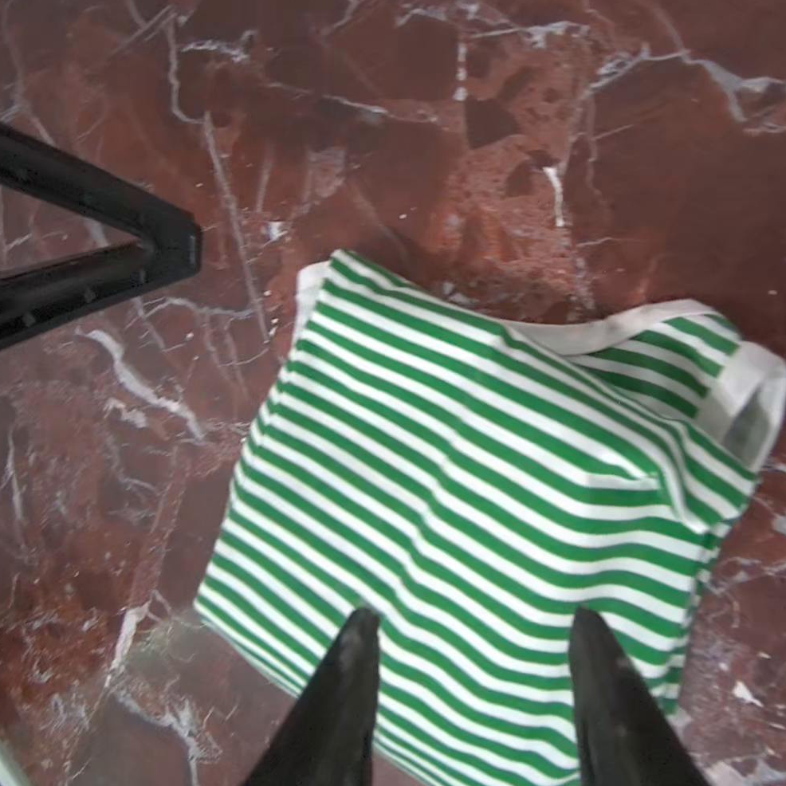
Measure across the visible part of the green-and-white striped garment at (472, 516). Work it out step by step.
Real size ≈ 18.6 cm
Endpoints: (246, 440), (697, 592)
Size in pixels = √((697 - 246)² + (592 - 440)²) = 476 px
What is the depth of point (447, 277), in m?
0.255
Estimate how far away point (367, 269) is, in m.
0.239
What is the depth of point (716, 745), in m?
0.198
